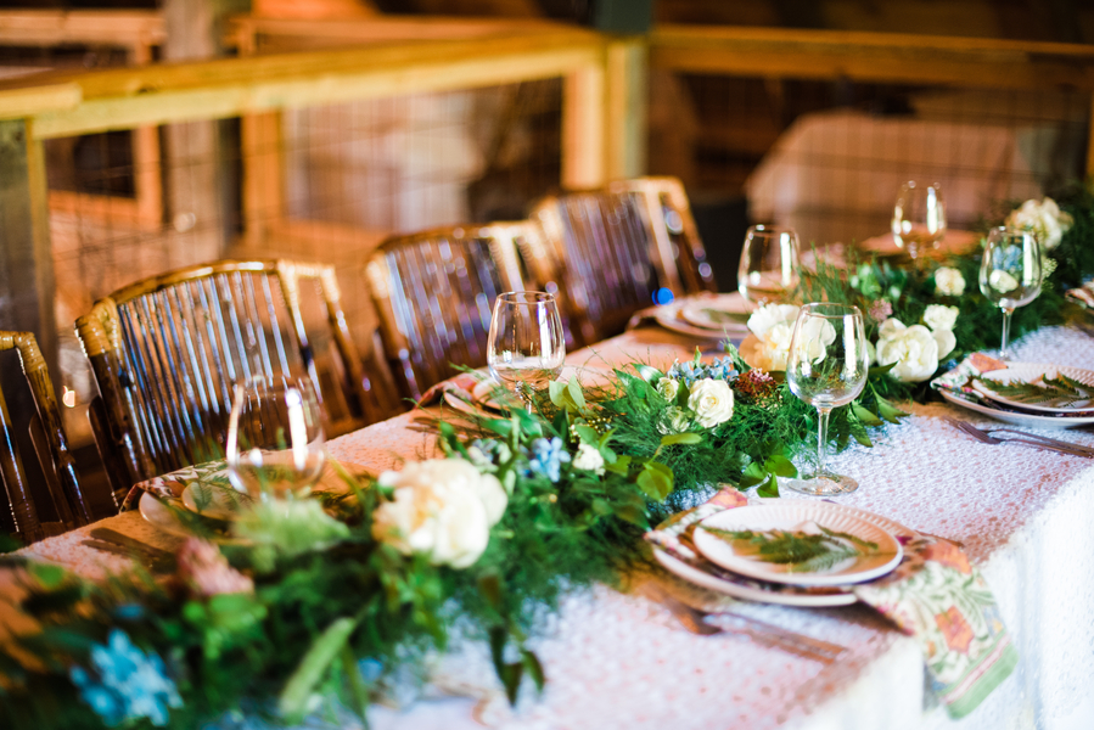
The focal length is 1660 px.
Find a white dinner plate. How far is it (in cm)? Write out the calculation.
Pixel: (772, 588)
Edge pixels: (665, 568), (918, 534)
Span in the image = sqrt((918 - 665)^2 + (568 - 534)^2) = 255 px
Real span ≈ 25.5 cm
Distance from the camera = focal length * real span / span in the image = 1660 * 25.5 / 255 = 166.0 cm
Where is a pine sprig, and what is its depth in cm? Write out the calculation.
Pixel: (797, 546)
Edge pixels: (702, 528), (874, 551)
Span in the image = sqrt((874 - 702)^2 + (551 - 528)^2) = 174 px
Real span ≈ 18.1 cm
Distance from the camera = focal length * real span / span in the image = 1660 * 18.1 / 174 = 172.7 cm
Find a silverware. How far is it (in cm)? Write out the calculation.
Pixel: (751, 632)
Edge pixels: (656, 597), (843, 651)
Span in the image = sqrt((843 - 656)^2 + (651 - 597)^2) = 195 px
Real span ≈ 19.1 cm
Distance from the camera = focal length * real span / span in the image = 1660 * 19.1 / 195 = 162.6 cm
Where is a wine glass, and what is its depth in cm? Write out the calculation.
Pixel: (825, 377)
Edge pixels: (820, 494), (830, 304)
Span in the image = sqrt((830 - 820)^2 + (494 - 304)^2) = 190 px
Real span ≈ 21.1 cm
Distance from the camera = focal length * real span / span in the image = 1660 * 21.1 / 190 = 184.3 cm
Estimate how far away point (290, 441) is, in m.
1.667
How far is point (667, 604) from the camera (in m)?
1.684
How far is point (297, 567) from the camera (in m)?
1.543
